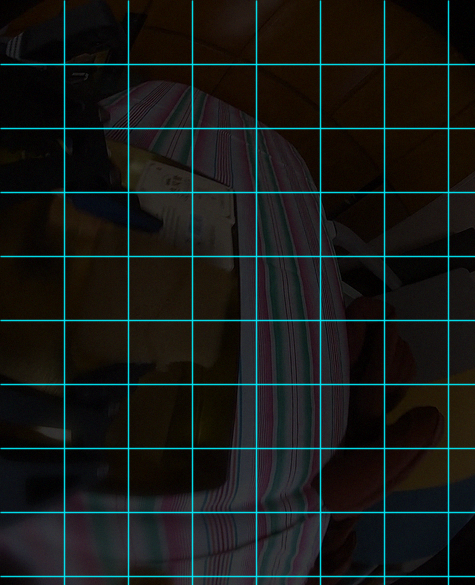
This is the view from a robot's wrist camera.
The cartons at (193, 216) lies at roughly 7.0 inches from the camera.
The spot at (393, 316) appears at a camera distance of 10.3 inches.
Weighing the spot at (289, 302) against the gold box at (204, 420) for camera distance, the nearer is the gold box at (204, 420).
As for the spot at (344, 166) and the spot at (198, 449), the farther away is the spot at (344, 166).
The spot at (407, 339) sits 21.9 inches from the camera.
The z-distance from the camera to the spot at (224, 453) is 4.7 inches.
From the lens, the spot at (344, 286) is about 31.5 inches away.
